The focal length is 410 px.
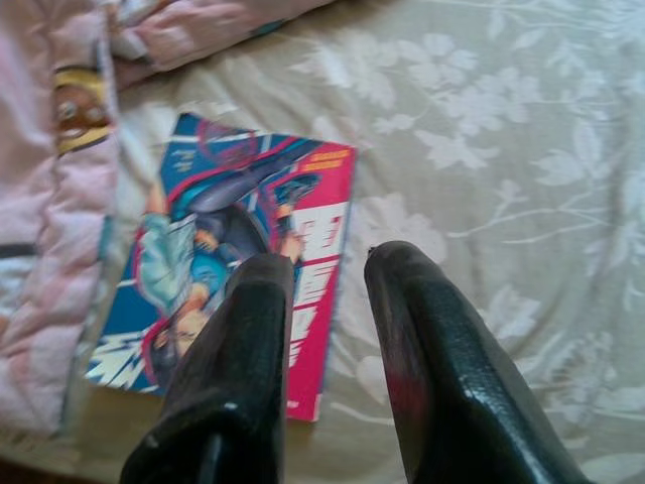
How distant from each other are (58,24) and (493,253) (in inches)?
14.83

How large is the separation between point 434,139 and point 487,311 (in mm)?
149

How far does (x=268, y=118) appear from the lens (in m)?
0.346

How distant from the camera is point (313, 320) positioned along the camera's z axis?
0.277 m

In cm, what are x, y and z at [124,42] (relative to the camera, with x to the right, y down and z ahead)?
(-16.1, -16.1, 33.1)

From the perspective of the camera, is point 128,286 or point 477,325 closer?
point 477,325

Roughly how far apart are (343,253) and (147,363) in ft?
0.497

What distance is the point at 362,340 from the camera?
278 mm

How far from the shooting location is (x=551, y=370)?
27.1 cm

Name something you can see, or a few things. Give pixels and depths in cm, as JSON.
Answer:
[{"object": "comic book", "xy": [226, 257], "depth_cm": 28.9}]

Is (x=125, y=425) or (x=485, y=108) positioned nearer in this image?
(x=125, y=425)

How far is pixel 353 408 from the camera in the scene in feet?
0.867

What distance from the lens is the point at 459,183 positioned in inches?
12.90

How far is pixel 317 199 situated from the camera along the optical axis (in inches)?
12.25

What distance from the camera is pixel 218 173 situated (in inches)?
12.31

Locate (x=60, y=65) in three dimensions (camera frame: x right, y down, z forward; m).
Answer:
(-0.201, -0.134, 0.313)

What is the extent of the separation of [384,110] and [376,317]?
29.0 cm

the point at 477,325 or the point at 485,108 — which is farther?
the point at 485,108
